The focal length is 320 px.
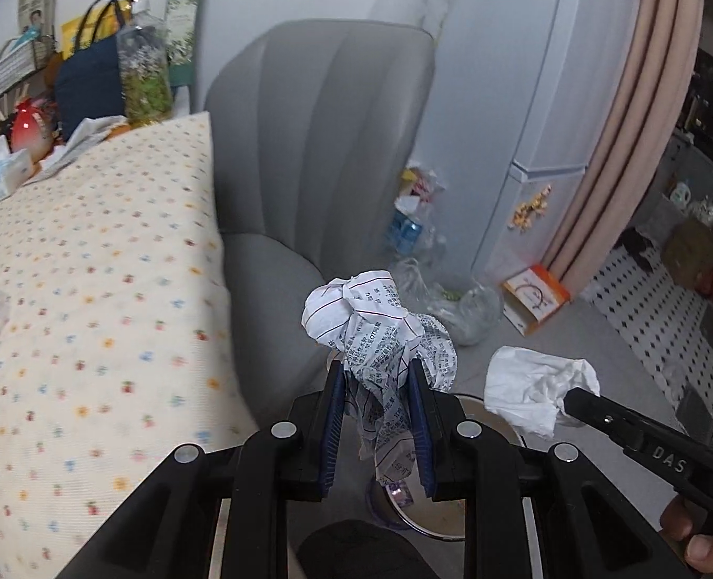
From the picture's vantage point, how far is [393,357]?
0.386 ft

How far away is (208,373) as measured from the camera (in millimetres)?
161

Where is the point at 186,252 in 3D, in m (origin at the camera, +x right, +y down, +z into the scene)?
(-0.126, -0.027, 0.216)

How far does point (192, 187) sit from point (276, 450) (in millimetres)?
292

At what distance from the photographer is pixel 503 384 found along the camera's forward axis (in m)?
0.21

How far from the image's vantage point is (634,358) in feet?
3.39

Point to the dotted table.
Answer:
[85, 293]

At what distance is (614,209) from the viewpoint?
2.775 feet

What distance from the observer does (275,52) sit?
1.592 ft

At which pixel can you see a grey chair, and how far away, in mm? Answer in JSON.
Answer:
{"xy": [316, 125], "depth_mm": 508}

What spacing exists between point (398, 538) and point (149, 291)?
1.221 feet

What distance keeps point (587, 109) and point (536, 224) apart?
0.44 meters

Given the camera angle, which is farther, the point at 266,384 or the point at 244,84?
the point at 244,84

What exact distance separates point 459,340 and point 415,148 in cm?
69.6

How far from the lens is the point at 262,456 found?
0.07m

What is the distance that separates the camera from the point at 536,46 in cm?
52.3

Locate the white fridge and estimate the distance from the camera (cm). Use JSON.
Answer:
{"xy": [548, 83], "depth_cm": 55.4}

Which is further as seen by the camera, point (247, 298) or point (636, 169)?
point (636, 169)

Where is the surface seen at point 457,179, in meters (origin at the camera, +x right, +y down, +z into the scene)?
(0.323, -0.358, 0.970)

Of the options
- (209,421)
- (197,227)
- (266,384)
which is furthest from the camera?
(266,384)
